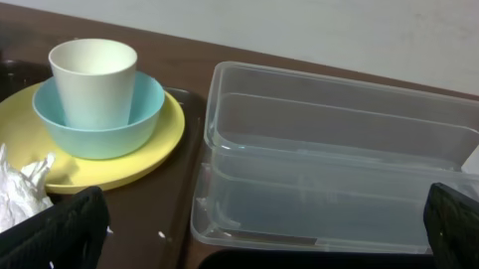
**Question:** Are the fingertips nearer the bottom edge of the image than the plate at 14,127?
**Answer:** Yes.

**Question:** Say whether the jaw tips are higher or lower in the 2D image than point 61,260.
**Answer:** In the 2D image, the jaw tips appear higher than point 61,260.

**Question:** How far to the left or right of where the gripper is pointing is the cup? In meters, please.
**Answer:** Best guess: 0.169 metres to the left.

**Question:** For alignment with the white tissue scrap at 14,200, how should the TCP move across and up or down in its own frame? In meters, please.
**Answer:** Move 0.170 metres to the left and 0.086 metres down.

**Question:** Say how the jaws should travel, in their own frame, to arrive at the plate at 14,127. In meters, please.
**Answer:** The hand-frame displacement from the fingertips to the plate at 14,127 is 0.246 metres to the left, 0.090 metres down and 0.204 metres forward.

